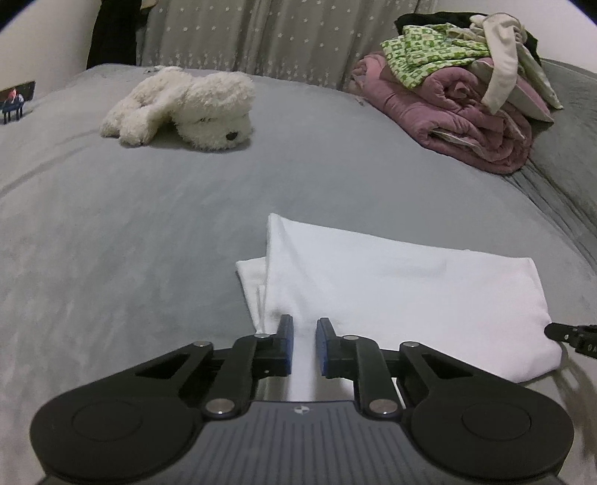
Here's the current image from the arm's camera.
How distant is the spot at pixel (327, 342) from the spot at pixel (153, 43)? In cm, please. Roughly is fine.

253 cm.

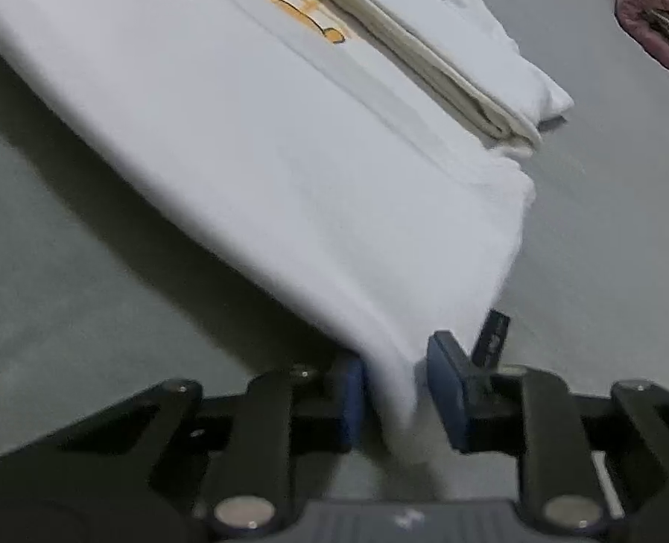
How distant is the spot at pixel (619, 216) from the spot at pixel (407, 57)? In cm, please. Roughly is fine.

16 cm.

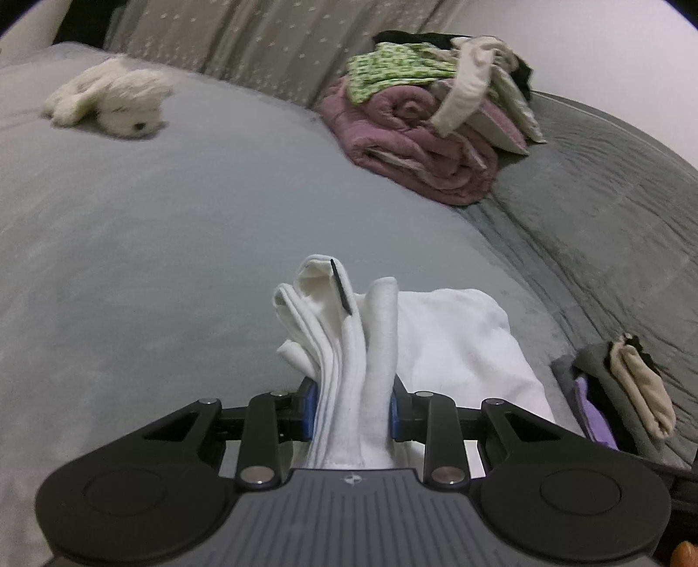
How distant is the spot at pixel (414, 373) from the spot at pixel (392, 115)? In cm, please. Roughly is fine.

91 cm.

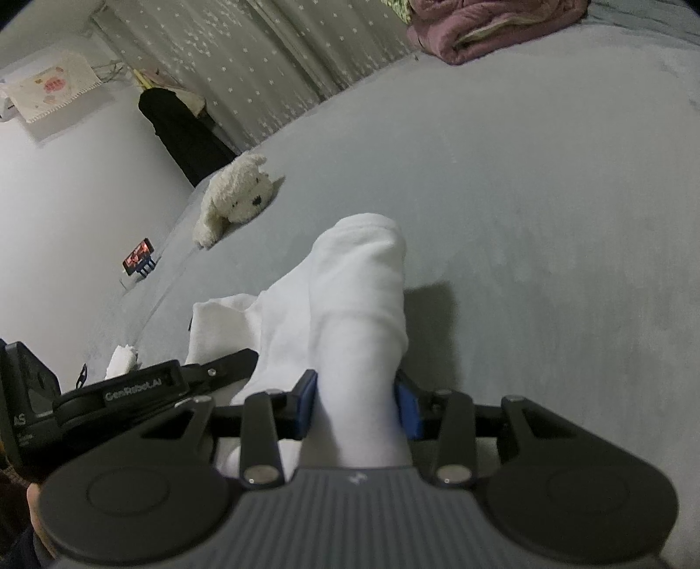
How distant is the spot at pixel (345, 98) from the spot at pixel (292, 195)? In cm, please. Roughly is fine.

74 cm.

